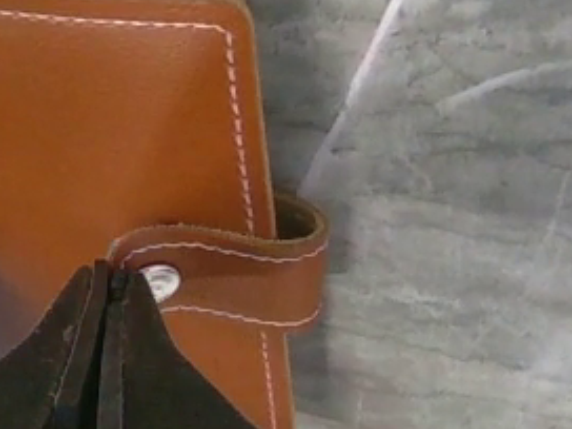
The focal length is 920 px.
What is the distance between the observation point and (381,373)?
18.4 centimetres

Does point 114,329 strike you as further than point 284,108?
No

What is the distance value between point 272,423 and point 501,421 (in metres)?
0.043

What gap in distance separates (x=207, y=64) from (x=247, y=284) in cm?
4.2

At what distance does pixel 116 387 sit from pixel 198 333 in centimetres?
7.8

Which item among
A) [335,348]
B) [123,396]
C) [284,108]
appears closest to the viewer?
[123,396]

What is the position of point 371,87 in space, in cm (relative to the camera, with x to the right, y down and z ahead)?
(1.2, -1.9, 13.7)

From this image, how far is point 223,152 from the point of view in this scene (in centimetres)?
13.6

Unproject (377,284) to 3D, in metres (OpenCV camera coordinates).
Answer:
(0.015, 0.012, 0.167)

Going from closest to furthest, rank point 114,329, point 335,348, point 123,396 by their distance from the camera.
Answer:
1. point 123,396
2. point 114,329
3. point 335,348

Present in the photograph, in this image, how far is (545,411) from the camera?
17.5 cm

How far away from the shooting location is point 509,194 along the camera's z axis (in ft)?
0.469

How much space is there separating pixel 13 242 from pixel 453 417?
9.1 centimetres

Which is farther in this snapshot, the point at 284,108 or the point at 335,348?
the point at 335,348

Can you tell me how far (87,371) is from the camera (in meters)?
0.095

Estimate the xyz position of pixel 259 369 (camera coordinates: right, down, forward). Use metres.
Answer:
(-0.005, 0.028, 0.170)

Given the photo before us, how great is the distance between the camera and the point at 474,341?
16.9 cm

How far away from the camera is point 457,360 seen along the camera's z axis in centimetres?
17.3

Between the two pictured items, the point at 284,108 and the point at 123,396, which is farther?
the point at 284,108

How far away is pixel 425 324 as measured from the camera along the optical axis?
0.170 meters

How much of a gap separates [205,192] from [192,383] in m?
0.054

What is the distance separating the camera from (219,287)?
0.153 metres

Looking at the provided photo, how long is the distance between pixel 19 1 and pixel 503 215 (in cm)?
8.0
